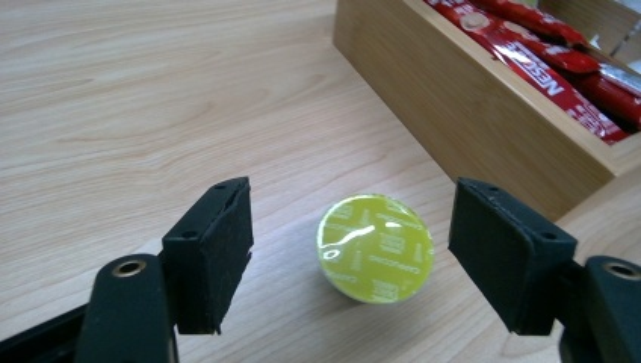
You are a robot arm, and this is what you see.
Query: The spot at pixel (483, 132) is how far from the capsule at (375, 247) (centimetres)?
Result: 9.5
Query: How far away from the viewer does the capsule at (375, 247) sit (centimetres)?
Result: 14.4
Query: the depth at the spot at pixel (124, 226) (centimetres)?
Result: 17.9
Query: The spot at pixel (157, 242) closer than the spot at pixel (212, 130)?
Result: Yep.
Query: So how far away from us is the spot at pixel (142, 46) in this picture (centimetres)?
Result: 27.4
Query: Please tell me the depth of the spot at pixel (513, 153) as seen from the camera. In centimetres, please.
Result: 16.9
